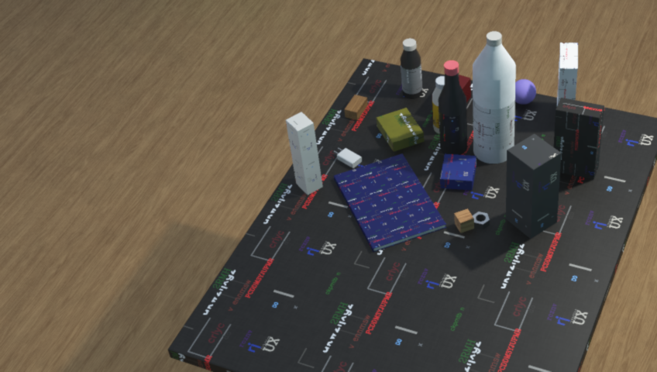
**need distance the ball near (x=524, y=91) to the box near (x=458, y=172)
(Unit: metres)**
Approximately 0.28 metres

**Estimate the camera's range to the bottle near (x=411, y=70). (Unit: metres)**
Approximately 2.54 metres

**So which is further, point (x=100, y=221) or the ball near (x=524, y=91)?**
Point (x=100, y=221)

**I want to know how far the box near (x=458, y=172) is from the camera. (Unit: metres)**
Approximately 2.37 metres

